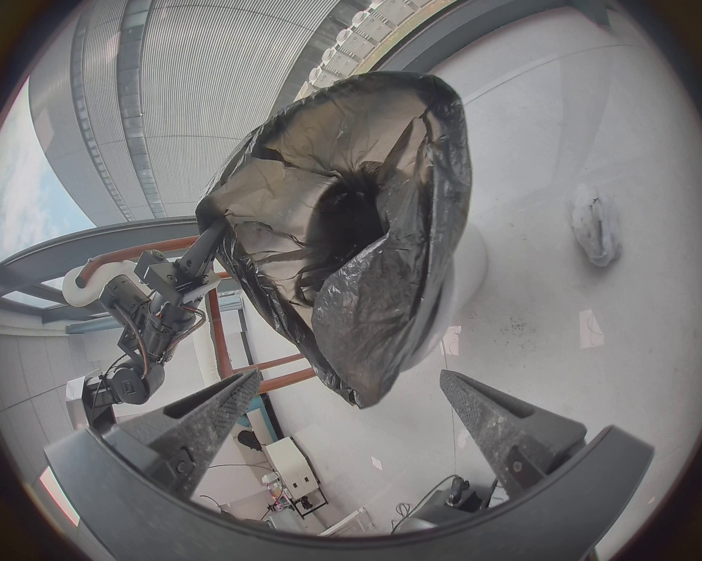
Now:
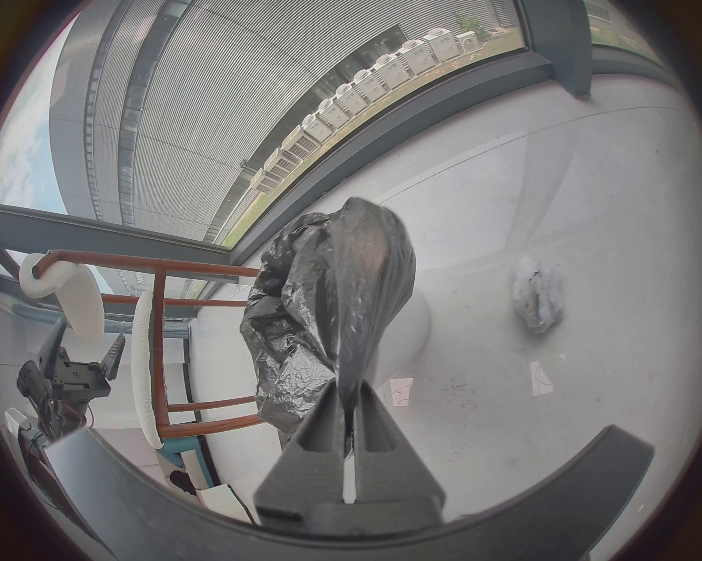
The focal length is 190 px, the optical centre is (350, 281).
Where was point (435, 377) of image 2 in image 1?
[494, 316]
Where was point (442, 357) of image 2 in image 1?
[501, 294]
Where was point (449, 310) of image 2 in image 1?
[506, 244]
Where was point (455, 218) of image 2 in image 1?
[503, 144]
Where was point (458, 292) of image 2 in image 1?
[514, 223]
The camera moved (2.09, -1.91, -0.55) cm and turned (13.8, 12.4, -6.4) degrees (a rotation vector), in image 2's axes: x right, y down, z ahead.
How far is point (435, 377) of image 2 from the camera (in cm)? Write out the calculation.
In image 1: (494, 316)
Lens distortion: too large to triangulate
Depth ≈ 30.7 cm
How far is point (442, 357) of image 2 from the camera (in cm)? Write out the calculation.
In image 1: (501, 294)
Lens distortion: too large to triangulate
Depth ≈ 30.5 cm
